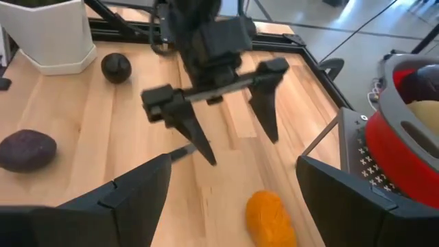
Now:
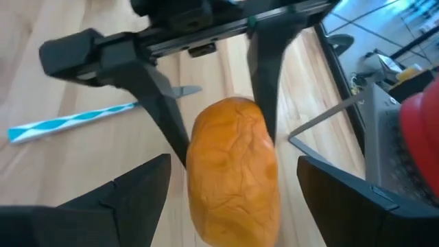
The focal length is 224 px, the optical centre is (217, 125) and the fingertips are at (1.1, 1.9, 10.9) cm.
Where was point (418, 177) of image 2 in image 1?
[384, 174]
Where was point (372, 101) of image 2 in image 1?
[343, 123]
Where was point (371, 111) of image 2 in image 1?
[343, 132]
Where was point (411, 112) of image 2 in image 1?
[371, 128]
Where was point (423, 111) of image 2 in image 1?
[377, 127]
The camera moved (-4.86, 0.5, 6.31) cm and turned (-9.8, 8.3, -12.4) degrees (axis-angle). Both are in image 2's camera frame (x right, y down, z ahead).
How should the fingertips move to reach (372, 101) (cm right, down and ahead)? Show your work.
In image 1: (343, 123)
Lens distortion: small
Without the rotation = (343, 123) rotated by (9.8, -8.3, 12.4) degrees = (306, 108)
Disparity in x = 306 - 372 = -66 px
Pixels from centre = 306 - 217 = 89 px
Depth = (focal length · move right - pixels from centre · move ahead) / disparity = (224 · (-4.86) - 89 · 6.31) / (-66) = (-1088.64 - 561.59) / (-66) = -1650.23 / (-66) = 25.0 cm
Right of the camera ≈ 17.6 cm
Down from the camera ≈ -2.6 cm
Offset = (right, down, depth) - fingertips = (17.6, -2.6, 25.0) - (1.1, 1.9, 10.9) = (16.5, -4.5, 14.1) cm
Between the fingers? no
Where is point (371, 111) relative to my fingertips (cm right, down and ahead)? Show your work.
In image 1: (343, 132)
Lens distortion: small
Without the rotation = (343, 132) rotated by (9.8, -8.3, 12.4) degrees = (303, 116)
Disparity in x = 303 - 371 = -68 px
Pixels from centre = 303 - 217 = 86 px
Depth = (focal length · move right - pixels from centre · move ahead) / disparity = (224 · (-4.86) - 86 · 6.31) / (-68) = (-1088.64 - 542.66) / (-68) = -1631.3 / (-68) = 24.0 cm
Right of the camera ≈ 16.7 cm
Down from the camera ≈ -1.5 cm
Offset = (right, down, depth) - fingertips = (16.7, -1.5, 24.0) - (1.1, 1.9, 10.9) = (15.6, -3.4, 13.1) cm
Between the fingers? no
